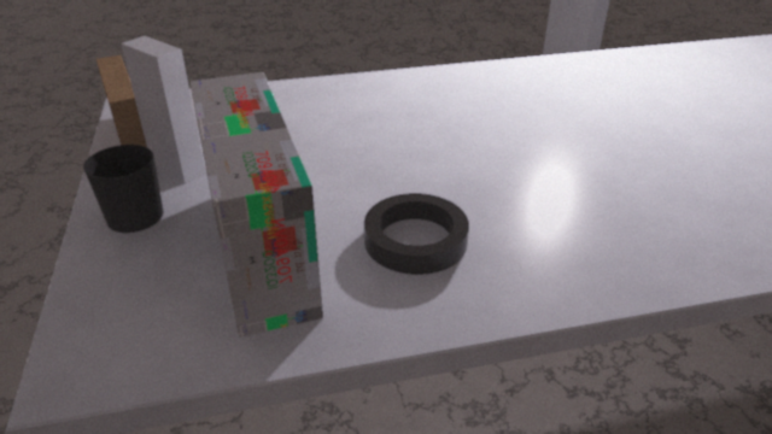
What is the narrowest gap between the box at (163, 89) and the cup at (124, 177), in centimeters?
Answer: 4.2
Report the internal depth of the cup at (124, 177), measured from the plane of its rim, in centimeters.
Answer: 6.8
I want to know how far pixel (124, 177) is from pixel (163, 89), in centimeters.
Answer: 11.2
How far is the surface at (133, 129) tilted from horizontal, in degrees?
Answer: 90
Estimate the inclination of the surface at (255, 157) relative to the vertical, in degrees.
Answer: 90
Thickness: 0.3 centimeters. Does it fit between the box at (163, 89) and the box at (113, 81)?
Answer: yes
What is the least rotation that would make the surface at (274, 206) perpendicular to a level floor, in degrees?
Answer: 0
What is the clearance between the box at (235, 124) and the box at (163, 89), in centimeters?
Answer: 4.9
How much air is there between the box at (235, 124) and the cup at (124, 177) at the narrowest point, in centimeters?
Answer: 5.0
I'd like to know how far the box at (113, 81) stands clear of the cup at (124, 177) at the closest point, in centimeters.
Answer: 7.6
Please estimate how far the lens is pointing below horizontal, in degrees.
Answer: 36
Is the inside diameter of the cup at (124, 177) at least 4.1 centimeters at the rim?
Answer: yes
